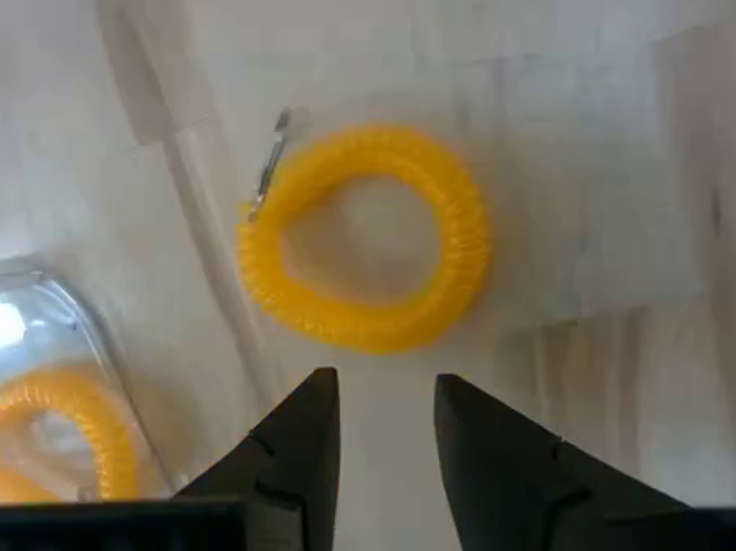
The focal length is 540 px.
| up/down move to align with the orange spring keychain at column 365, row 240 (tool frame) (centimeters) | up by 2.7 |
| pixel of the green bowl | not visible |
